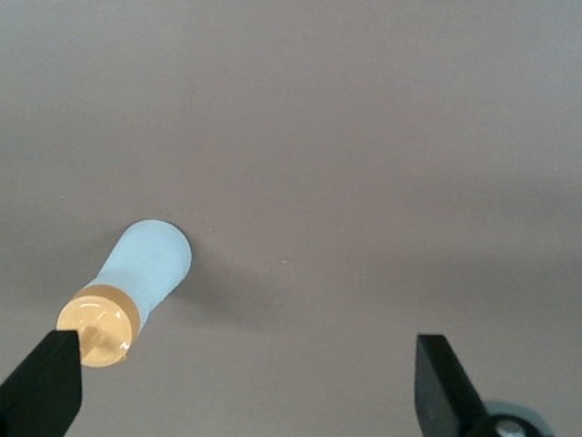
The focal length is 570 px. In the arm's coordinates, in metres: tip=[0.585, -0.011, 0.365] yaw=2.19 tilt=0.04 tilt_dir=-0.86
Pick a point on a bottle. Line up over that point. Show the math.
Bottle: at (149, 260)
Spot straight below the gripper: (290, 156)
Error right in the image: about -0.112 m
Error up in the image: about -0.073 m
Image right, in the arm's axes = (cos(yaw), sin(yaw)) = (cos(2.19), sin(2.19)) = (-0.580, 0.814)
Image up, in the arm's axes = (-sin(yaw), cos(yaw)) = (-0.814, -0.580)
Move = error right * image right + error up * image up = -0.112 * (-0.580, 0.814) + (-0.073) * (-0.814, -0.580) = (0.124, -0.049) m
Target = tip + move = (0.585, -0.011) + (0.124, -0.049) = (0.709, -0.060) m
Distance to move = sqrt(0.124^2 + (-0.049)^2) = 0.133 m
Lined up before moving (within 0.02 m)? 0.133 >= 0.02, so no
